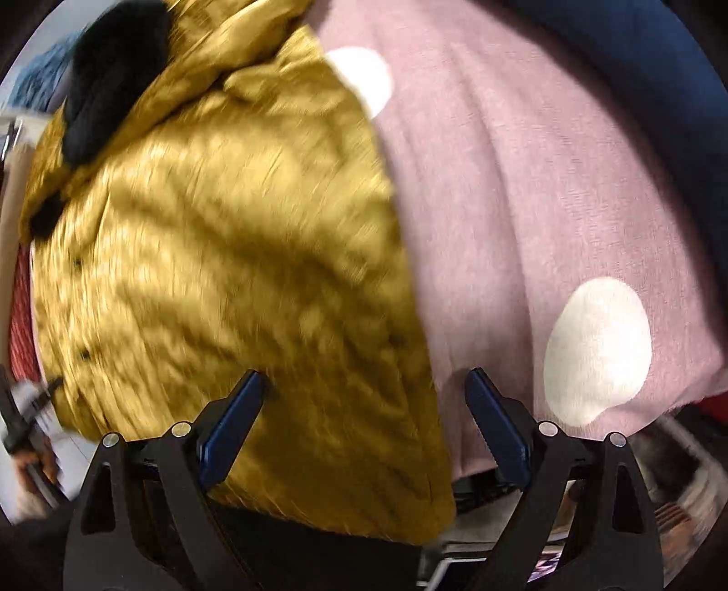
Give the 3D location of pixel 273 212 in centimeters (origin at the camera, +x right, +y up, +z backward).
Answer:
(-3.7, 3.7, -11.0)

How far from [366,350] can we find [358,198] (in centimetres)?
6.0

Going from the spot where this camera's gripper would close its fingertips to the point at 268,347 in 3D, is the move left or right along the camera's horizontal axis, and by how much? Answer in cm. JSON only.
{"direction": "left", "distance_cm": 4.2}

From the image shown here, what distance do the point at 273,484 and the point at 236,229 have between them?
4.97 inches

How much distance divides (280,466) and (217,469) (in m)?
0.06

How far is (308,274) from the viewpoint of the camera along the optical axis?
112 mm

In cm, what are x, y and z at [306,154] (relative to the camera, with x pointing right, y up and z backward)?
(-2.4, 6.1, -10.6)

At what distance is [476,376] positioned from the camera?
0.10 m

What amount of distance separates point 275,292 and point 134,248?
10.0 centimetres

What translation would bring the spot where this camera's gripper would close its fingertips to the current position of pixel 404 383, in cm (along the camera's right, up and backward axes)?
(1.6, 0.3, 1.9)

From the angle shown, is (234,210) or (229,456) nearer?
(229,456)

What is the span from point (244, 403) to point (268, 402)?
0.94 inches

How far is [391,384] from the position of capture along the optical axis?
0.11m

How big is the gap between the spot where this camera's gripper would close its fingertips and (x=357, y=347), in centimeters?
2.6

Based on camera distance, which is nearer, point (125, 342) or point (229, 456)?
point (229, 456)

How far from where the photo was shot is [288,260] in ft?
0.37

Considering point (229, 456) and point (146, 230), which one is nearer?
point (229, 456)

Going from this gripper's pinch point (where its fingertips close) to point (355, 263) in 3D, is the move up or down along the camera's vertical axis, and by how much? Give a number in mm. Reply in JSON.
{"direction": "up", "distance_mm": 51}

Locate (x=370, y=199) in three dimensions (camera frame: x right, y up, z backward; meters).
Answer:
(0.003, 0.039, -0.104)

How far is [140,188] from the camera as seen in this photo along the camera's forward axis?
0.12 m

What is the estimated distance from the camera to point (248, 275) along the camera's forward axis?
0.12m

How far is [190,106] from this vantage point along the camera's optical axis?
0.12 metres

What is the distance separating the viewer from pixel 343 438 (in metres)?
0.11

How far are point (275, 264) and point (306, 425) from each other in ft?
0.23

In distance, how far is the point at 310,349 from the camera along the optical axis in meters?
0.11
